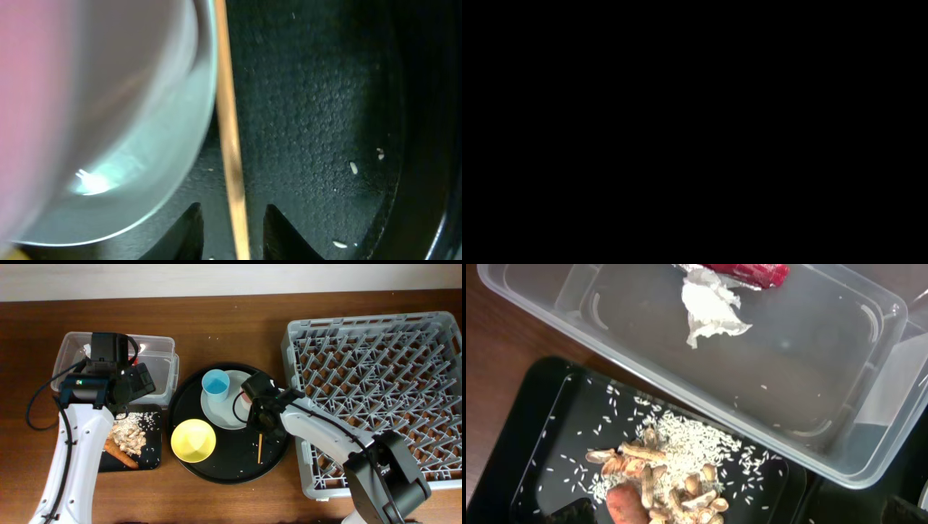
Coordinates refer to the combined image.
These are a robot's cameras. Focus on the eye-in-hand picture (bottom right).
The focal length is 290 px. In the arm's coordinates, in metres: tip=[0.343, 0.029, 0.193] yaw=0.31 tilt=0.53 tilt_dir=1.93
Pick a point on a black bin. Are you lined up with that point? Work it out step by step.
Black bin: at (542, 453)
Where the gripper would land: (745, 457)
Error right in the picture ≈ -0.209 m
Error up in the picture ≈ 0.001 m
Picture right, in the arm's axes = (cos(yaw), sin(yaw)) = (cos(0.31), sin(0.31)) = (0.952, 0.305)
Picture up, in the arm's axes = (-sin(yaw), cos(yaw)) = (-0.305, 0.952)
Move = error right × picture right + error up × picture up = -0.209 × (0.952, 0.305) + 0.001 × (-0.305, 0.952) = (-0.199, -0.063) m
Target = tip + move = (0.343, 0.029) + (-0.199, -0.063) = (0.144, -0.034) m
Distance to move = √((-0.199)² + (-0.063)²) = 0.209 m
Lined up (within 0.02 m)? 0.209 ≥ 0.02, so no
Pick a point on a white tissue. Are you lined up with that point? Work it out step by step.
White tissue: at (708, 308)
Where the gripper would land: (745, 457)
Error right in the picture ≈ -0.033 m
Error up in the picture ≈ 0.134 m
Picture right, in the arm's axes = (cos(yaw), sin(yaw)) = (cos(0.31), sin(0.31)) = (0.952, 0.305)
Picture up, in the arm's axes = (-sin(yaw), cos(yaw)) = (-0.305, 0.952)
Move = error right × picture right + error up × picture up = -0.033 × (0.952, 0.305) + 0.134 × (-0.305, 0.952) = (-0.072, 0.118) m
Target = tip + move = (0.343, 0.029) + (-0.072, 0.118) = (0.271, 0.147) m
Distance to move = √((-0.072)² + 0.118²) = 0.138 m
Lined up (within 0.02 m)? 0.138 ≥ 0.02, so no
